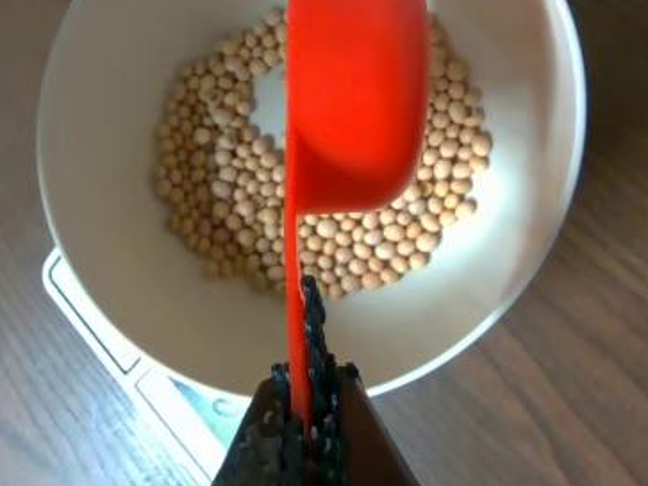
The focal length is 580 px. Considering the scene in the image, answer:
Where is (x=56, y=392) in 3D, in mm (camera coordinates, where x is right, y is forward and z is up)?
(-141, 301, -79)

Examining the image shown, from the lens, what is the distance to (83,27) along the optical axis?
191 millimetres

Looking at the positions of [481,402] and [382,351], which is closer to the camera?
[382,351]

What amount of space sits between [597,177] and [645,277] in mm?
44

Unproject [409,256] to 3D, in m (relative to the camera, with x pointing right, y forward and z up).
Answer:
(0.031, 0.217, -0.005)

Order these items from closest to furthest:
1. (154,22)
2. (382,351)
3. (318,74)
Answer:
(318,74)
(382,351)
(154,22)

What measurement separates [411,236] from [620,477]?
12.9 cm

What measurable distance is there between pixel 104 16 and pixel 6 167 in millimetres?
160

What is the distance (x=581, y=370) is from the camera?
24.3 centimetres

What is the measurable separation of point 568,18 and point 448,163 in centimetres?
7.3

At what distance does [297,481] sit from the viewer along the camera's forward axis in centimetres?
6.9

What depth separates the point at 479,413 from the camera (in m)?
0.25

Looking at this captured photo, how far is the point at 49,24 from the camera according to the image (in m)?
0.31

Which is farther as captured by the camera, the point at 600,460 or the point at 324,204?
the point at 600,460

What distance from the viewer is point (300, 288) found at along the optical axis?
9.8cm

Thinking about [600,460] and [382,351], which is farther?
[600,460]

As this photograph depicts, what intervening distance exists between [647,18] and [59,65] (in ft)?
0.75

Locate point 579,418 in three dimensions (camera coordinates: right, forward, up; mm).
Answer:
(103, 242, -71)

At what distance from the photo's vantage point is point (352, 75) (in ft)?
0.37

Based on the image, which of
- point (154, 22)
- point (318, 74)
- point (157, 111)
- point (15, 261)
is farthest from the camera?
point (15, 261)

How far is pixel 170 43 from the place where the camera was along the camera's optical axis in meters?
0.22

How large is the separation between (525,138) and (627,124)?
0.271 ft

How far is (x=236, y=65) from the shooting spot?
0.23 meters
